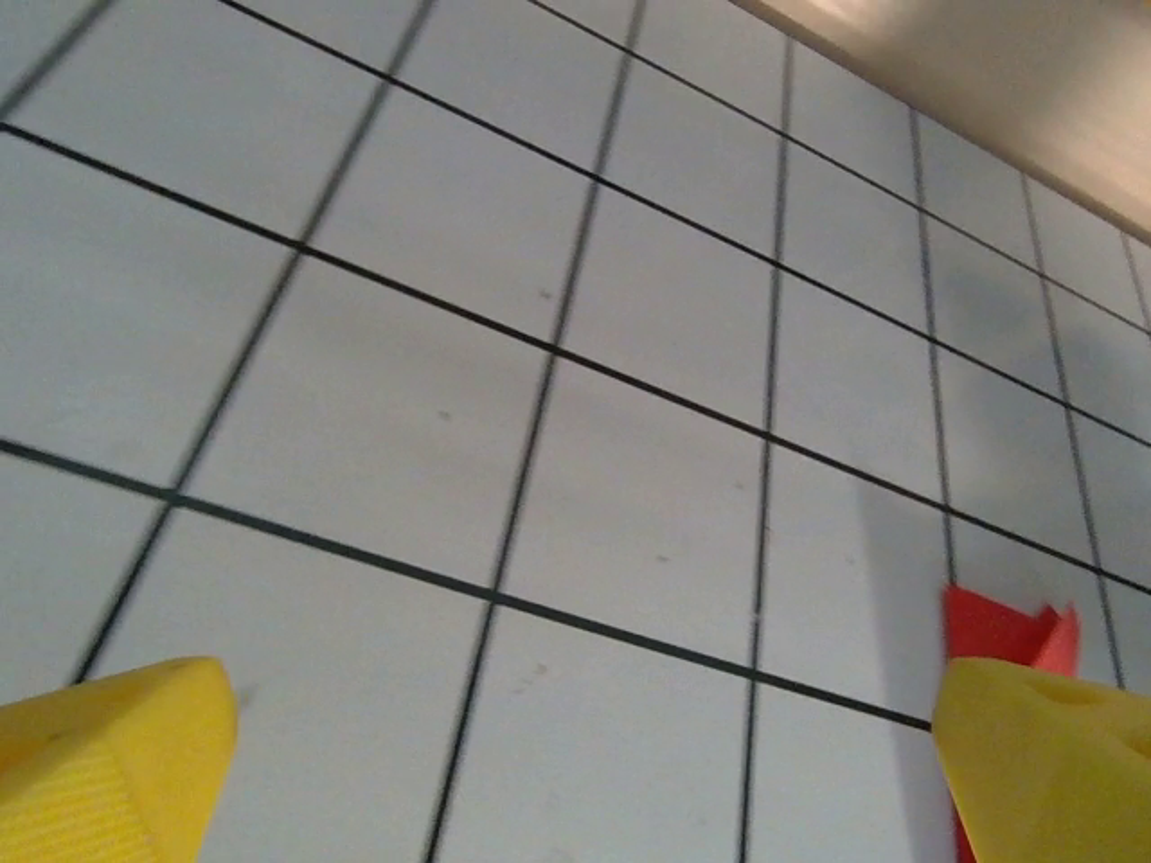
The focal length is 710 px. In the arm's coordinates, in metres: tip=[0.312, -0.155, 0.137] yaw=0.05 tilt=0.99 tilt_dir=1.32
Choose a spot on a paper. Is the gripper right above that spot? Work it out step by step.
Paper: at (1008, 621)
Going straight down, the gripper lands at: (389, 744)
Offset right in the picture ≈ 0.261 m
Offset up in the picture ≈ 0.054 m
Picture right, in the arm's axes = (cos(yaw), sin(yaw)) = (cos(0.05), sin(0.05)) = (0.999, 0.050)
Picture up, in the arm's axes = (-sin(yaw), cos(yaw)) = (-0.050, 0.999)
Move = offset right · picture right + offset up · picture up = 0.261 · (0.999, 0.050) + 0.054 · (-0.050, 0.999) = (0.258, 0.067) m
Goal = tip + move = (0.312, -0.155) + (0.258, 0.067) = (0.570, -0.088) m
Length of the move = √(0.258² + 0.067²) = 0.267 m
Lined up (within 0.02 m)? 0.267 ≥ 0.02, so no
